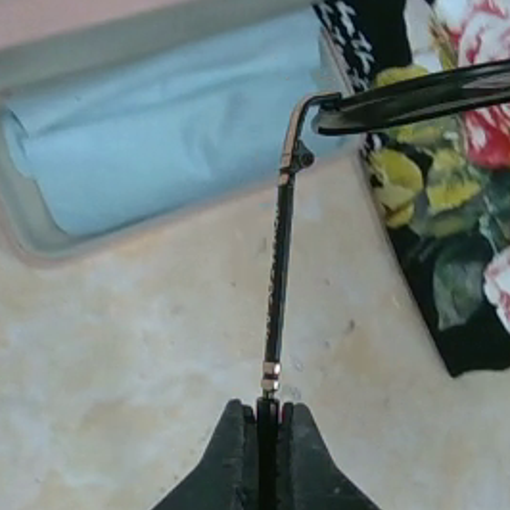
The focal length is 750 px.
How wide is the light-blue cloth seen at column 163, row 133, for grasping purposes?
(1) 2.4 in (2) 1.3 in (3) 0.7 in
(1) 2.4 in
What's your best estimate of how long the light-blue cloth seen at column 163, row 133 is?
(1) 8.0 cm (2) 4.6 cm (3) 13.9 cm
(3) 13.9 cm
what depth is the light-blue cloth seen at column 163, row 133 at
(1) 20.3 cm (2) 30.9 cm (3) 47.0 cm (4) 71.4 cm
(2) 30.9 cm
